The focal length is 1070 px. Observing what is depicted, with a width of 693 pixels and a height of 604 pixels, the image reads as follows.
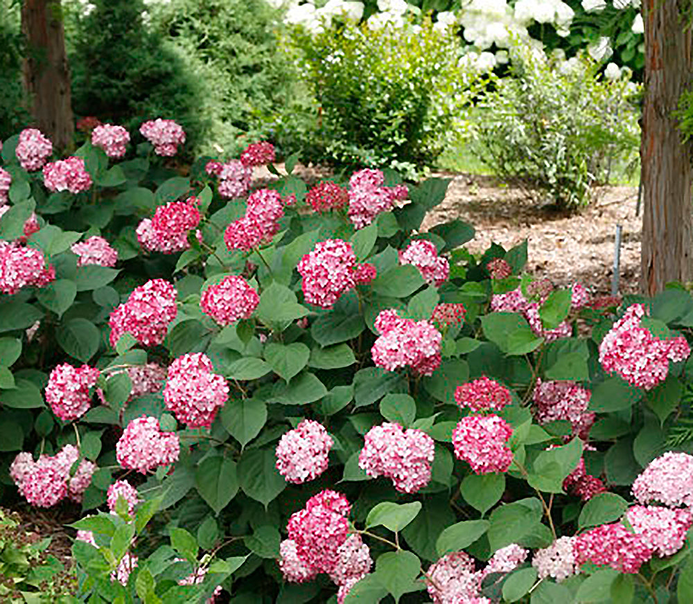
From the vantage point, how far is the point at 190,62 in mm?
7605

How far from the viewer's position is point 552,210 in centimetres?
662

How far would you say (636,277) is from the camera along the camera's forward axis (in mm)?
5285

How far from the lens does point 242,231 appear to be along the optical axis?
108 inches

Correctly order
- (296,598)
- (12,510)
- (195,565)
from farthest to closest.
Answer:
(12,510)
(296,598)
(195,565)

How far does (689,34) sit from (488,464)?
213 centimetres

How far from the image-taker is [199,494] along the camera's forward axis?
93.0 inches

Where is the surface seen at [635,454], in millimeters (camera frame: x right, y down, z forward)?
(606, 321, 2244)

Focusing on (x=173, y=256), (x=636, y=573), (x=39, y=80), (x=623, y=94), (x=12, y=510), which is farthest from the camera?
(x=623, y=94)

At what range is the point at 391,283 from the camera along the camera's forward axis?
8.45ft

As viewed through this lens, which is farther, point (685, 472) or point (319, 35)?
point (319, 35)

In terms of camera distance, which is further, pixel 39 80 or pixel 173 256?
pixel 39 80

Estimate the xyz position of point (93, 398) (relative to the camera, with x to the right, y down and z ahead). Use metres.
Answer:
(-0.70, 0.27, 2.96)

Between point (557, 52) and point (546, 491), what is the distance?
5.96 metres

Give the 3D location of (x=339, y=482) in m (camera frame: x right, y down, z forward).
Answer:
(-0.01, 0.38, 2.28)

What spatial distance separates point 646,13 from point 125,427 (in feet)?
7.06

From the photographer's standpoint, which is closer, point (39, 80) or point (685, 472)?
point (685, 472)

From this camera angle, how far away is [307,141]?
722 cm

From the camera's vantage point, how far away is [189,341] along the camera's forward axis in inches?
102

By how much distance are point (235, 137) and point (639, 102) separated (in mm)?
2950

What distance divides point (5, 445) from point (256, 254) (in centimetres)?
87

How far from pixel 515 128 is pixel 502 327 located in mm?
3915

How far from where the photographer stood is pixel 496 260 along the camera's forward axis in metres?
3.04
